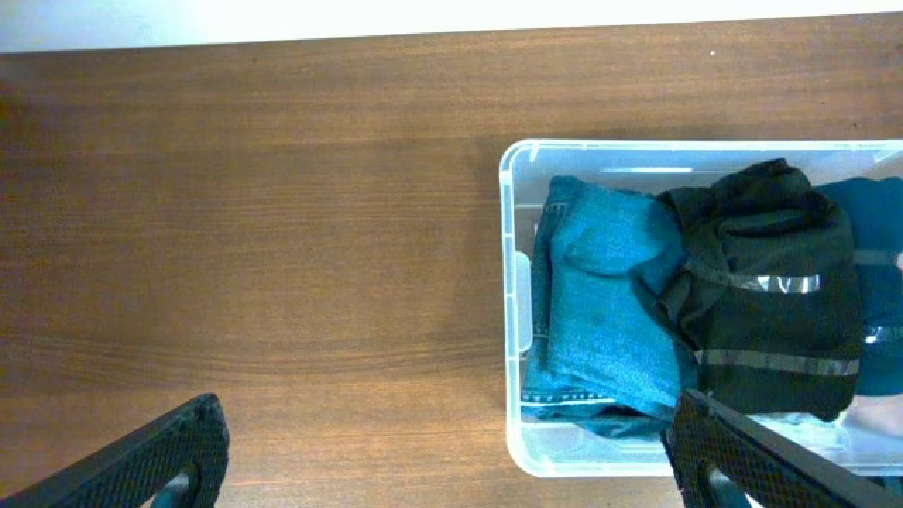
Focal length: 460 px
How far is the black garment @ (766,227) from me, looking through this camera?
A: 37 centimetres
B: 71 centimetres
A: 37 centimetres
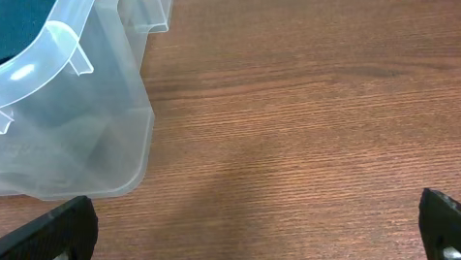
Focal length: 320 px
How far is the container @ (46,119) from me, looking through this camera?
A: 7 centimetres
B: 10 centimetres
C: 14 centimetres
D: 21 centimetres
C: 14 centimetres
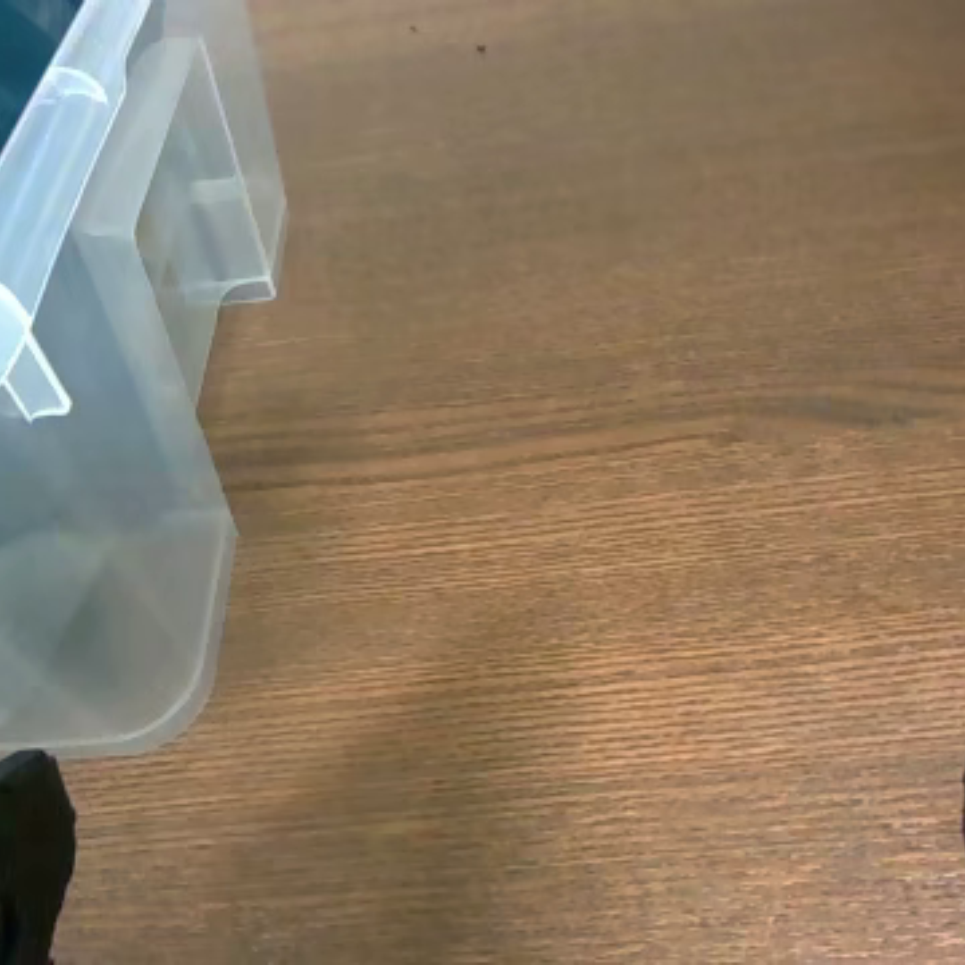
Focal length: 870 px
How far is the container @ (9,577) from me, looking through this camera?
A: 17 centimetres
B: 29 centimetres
A: 17 centimetres
